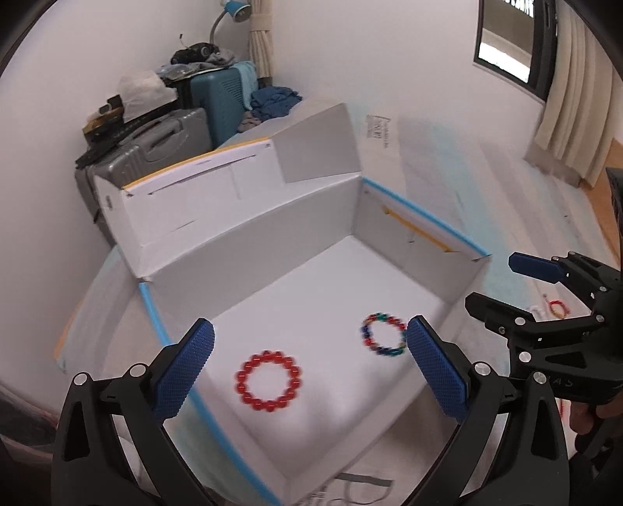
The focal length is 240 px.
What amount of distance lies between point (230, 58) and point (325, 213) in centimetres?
87.8

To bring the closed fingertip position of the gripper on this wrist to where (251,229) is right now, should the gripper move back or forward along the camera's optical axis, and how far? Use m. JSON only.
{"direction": "forward", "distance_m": 0.138}

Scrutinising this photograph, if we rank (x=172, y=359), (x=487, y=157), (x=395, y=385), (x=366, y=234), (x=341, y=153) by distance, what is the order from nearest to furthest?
1. (x=172, y=359)
2. (x=395, y=385)
3. (x=341, y=153)
4. (x=366, y=234)
5. (x=487, y=157)

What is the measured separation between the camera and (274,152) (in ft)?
1.65

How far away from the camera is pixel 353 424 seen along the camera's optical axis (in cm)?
21.4

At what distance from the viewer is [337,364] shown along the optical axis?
0.27m

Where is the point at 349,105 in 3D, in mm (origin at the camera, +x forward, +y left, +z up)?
(967, -191, 716)

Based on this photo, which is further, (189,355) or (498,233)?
(498,233)

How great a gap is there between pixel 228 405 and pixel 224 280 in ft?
0.50

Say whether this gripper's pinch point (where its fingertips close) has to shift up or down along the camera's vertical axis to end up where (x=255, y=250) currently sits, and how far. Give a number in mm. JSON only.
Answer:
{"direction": "up", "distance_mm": 41}

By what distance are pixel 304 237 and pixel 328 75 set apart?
1.01m

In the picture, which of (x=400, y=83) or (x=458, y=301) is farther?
(x=400, y=83)

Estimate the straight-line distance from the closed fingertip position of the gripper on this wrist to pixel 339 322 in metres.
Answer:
0.19

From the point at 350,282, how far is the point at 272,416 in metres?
0.22

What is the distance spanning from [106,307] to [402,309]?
466 millimetres

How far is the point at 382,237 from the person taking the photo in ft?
1.25

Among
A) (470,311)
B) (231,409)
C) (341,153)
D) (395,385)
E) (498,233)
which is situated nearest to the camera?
(470,311)

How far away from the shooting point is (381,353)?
0.902 ft

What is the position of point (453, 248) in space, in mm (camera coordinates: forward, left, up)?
(284, -196, 10)

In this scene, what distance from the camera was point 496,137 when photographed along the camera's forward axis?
0.86m

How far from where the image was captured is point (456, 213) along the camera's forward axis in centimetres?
52.1

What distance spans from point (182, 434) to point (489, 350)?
17.36 inches

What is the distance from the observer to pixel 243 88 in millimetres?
801

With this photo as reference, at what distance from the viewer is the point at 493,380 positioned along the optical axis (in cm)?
5.4

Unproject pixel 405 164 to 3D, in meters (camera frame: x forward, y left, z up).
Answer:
(0.680, -0.307, 0.291)

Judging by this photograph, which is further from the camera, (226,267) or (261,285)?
(261,285)

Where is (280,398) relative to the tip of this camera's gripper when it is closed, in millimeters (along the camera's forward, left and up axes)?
(98, 32, -122)
